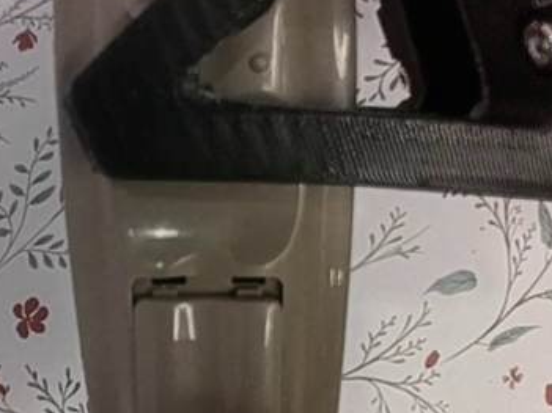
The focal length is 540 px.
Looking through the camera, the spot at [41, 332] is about 20.5 centimetres away.
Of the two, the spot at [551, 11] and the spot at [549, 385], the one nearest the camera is the spot at [551, 11].
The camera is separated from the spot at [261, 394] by 8.3 centimetres.
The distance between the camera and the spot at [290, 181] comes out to 7.2 centimetres.
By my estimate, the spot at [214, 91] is 7.3 centimetres from the camera.
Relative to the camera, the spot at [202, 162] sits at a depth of 7.1 centimetres.
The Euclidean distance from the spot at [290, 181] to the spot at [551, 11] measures 4.2 centimetres.
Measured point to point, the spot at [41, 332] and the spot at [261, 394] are 15.6 centimetres apart.
